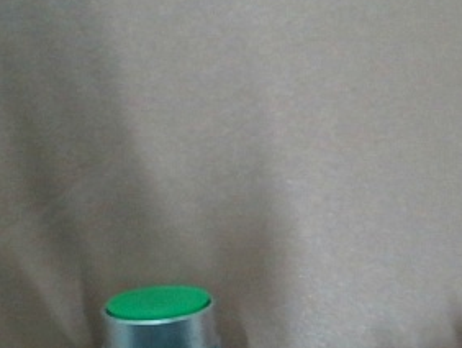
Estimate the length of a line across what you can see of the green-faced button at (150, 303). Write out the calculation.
True size ≈ 2.3 cm
Endpoints: (107, 306), (210, 299)
Apparent size = √((210 − 107)² + (306 − 299)²) = 103 px
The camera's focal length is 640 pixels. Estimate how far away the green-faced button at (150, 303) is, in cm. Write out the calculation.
Distance from the camera = focal length × true size / apparent size = 640 × 2.3 / 103 = 14.3 cm
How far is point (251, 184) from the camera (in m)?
0.156
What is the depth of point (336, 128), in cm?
15.6
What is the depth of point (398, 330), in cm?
16.7
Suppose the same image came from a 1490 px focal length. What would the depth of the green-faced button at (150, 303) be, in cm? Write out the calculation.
Distance from the camera = focal length × true size / apparent size = 1490 × 2.3 / 103 = 33.3 cm
